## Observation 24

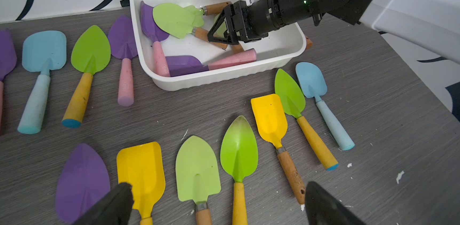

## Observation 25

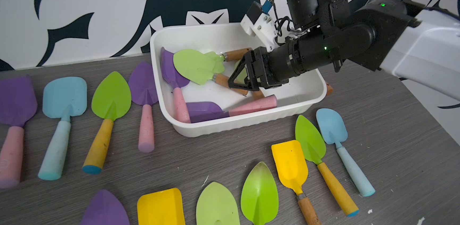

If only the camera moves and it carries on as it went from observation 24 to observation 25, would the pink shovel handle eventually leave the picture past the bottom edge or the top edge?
The bottom edge.

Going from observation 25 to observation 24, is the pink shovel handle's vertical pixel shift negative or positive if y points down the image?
Negative.

